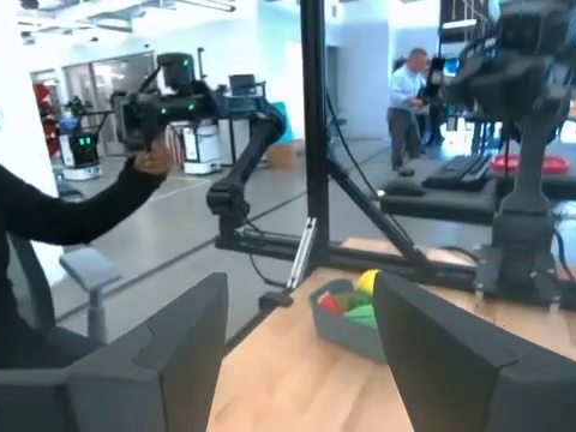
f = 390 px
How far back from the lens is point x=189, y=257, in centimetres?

294.2 centimetres

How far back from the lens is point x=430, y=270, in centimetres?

74.4 centimetres

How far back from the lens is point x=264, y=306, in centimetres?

69.3 centimetres

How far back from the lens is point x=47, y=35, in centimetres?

496.0 centimetres

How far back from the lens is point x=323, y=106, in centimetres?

74.2 centimetres

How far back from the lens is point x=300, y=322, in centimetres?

64.3 centimetres

